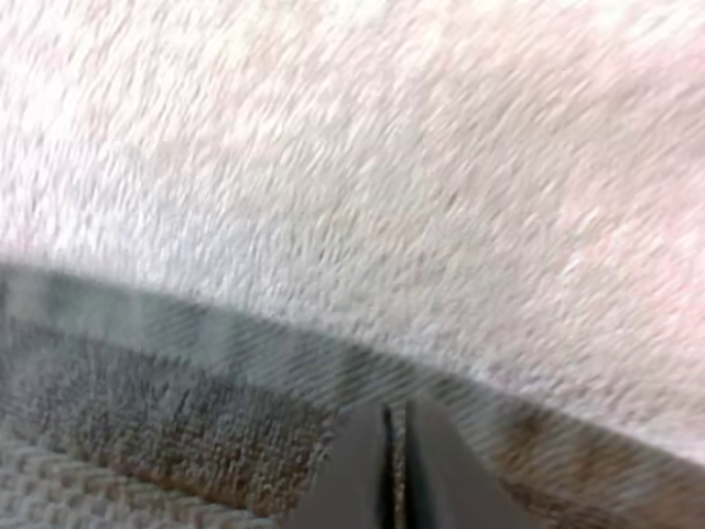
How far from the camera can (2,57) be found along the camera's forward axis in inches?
8.88

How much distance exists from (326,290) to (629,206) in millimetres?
91

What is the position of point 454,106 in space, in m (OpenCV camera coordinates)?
(0.029, -0.051, 0.206)

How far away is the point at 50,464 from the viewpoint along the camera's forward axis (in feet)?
0.562

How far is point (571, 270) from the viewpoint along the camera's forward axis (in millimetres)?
193

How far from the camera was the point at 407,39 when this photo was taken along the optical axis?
21.2 cm

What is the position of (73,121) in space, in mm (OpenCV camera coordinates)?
(-93, -49, 218)

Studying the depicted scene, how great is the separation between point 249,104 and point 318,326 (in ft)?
0.246

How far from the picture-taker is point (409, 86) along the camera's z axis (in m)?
0.209

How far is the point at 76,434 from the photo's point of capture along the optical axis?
17.2 centimetres

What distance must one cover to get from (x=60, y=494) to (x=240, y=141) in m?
0.112

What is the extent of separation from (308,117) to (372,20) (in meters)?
0.038

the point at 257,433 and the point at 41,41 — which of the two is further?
the point at 41,41

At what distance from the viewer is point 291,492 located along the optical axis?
16.2 centimetres

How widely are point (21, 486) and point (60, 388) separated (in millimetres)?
26

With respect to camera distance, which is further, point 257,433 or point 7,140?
point 7,140

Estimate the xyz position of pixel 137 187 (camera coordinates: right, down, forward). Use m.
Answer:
(-0.070, -0.027, 0.211)

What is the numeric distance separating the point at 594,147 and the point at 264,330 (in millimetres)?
110

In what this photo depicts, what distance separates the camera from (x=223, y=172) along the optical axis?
0.209m

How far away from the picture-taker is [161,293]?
19.9 cm
